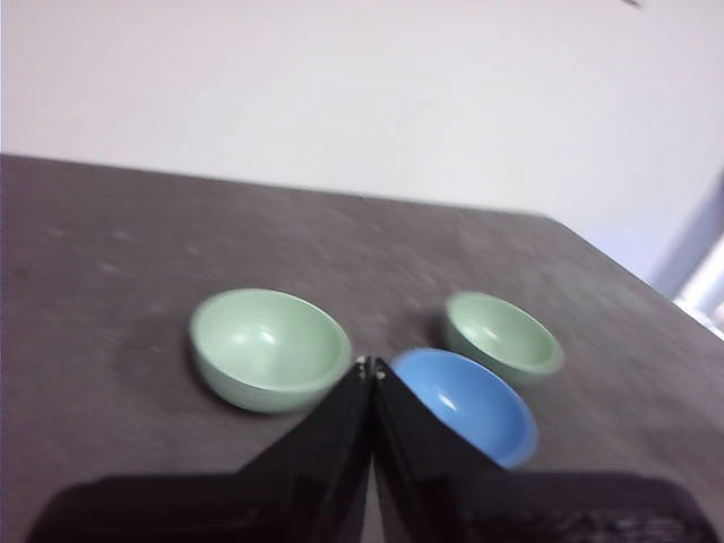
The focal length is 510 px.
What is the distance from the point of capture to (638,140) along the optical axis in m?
1.187

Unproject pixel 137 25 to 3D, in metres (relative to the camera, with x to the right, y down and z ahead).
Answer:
(-0.303, -0.322, 0.672)

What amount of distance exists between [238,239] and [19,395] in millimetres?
352

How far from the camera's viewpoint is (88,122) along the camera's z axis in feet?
2.348

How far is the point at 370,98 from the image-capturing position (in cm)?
87.0

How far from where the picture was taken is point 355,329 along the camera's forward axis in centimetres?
61.6

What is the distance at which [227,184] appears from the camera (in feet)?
2.773

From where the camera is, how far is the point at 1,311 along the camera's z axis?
462mm

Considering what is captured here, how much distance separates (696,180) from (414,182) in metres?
0.865

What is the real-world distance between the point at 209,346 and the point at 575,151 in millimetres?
952

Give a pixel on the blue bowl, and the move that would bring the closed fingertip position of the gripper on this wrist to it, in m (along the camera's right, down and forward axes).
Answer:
(466, 404), offset (0.099, 0.109, 0.396)

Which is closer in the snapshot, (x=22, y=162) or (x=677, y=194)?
(x=22, y=162)

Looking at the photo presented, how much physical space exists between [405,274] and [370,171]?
0.881ft

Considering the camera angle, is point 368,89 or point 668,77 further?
point 668,77

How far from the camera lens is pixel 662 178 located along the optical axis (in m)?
1.308

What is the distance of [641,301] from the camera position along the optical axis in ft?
3.269

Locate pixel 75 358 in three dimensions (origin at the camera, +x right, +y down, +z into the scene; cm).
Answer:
(-25.4, 7.4, 44.5)

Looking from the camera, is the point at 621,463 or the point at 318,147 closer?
the point at 621,463
